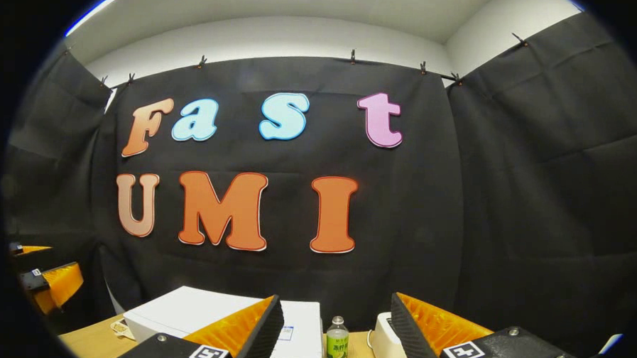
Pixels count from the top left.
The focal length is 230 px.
- far object the point at (282, 31) vs the point at (439, 207): the point at (282, 31)
- the white toaster-like box at (385, 354) depth (from camera): 38.6 centimeters
- distance from camera to the green-labelled bottle at (336, 344): 43.6 centimeters
- more remote of the point at (353, 293) and the point at (383, 354): the point at (353, 293)
- spatial distance the green-labelled bottle at (336, 344) to the white toaster-like box at (385, 354): 13.4 centimeters
